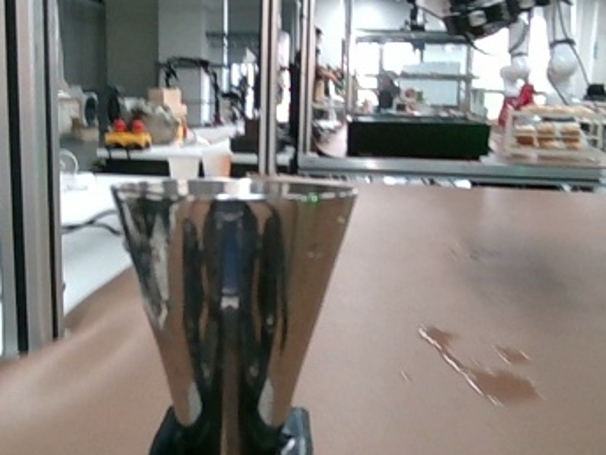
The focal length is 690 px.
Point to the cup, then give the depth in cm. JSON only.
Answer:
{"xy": [233, 293], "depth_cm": 10.2}

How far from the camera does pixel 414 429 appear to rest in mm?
498

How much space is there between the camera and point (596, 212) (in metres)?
1.40

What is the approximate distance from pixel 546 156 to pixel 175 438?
8.242ft

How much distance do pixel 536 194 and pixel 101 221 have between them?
100.3cm

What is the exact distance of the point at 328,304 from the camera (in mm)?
775

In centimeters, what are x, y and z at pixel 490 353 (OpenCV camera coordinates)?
(17.4, 11.7, 64.4)

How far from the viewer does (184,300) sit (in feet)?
0.34

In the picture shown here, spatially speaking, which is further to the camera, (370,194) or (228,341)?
(370,194)

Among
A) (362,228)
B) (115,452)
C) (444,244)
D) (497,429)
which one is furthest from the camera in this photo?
(362,228)

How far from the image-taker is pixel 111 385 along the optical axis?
546mm

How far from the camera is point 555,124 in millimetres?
2561

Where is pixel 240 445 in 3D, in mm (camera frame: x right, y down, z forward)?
(-11, 37, 116)

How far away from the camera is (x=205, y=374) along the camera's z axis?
0.356 feet

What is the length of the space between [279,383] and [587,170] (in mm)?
2379

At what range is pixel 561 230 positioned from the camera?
122.5 centimetres

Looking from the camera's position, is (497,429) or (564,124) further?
(564,124)

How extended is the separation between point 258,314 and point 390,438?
0.41m
